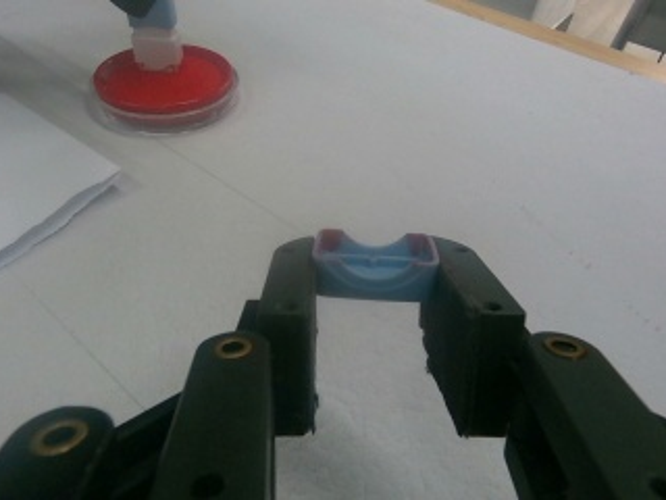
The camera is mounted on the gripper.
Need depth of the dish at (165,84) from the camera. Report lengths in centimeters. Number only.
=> 24.6
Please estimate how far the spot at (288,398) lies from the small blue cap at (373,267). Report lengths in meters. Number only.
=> 0.029
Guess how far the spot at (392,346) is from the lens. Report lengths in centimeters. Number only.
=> 16.4
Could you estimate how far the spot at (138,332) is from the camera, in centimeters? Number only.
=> 15.9
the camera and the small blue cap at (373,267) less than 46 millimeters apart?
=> No
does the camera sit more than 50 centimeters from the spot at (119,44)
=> No
